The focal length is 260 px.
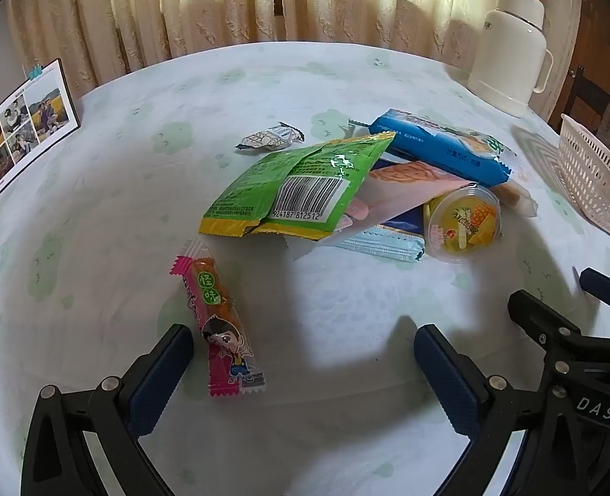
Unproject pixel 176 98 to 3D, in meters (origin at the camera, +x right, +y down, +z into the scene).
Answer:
(-0.166, -0.195, 0.270)

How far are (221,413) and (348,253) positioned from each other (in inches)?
3.90

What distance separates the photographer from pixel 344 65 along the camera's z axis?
328 mm

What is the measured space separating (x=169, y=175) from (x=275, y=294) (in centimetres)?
12.9

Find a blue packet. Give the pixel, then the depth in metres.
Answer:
(441, 150), 0.140 metres

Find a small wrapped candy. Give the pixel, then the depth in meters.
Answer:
(271,137), 0.175 meters

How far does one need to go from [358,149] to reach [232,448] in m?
0.15

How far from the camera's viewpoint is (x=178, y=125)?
22.2 cm

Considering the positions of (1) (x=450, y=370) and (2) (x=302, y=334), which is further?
(2) (x=302, y=334)

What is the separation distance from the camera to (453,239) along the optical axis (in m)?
0.13

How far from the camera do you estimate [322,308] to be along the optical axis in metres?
0.12

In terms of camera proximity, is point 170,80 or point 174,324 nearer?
point 174,324

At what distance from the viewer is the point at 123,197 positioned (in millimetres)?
164

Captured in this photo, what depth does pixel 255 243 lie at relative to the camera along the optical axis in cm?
13.8

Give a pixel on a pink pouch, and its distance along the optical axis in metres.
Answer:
(403, 192), 0.122 metres

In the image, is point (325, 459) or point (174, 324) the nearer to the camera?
point (325, 459)

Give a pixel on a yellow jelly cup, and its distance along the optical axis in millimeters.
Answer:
(465,224), 120 millimeters

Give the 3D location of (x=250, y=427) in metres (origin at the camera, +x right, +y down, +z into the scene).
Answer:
(-0.022, 0.073, 0.087)

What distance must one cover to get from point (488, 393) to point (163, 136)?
0.29 metres

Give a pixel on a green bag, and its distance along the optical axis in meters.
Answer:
[301, 188], 0.109 meters

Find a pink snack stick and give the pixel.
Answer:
(220, 324)

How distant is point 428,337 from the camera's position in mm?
95

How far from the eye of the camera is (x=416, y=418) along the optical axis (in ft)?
0.29
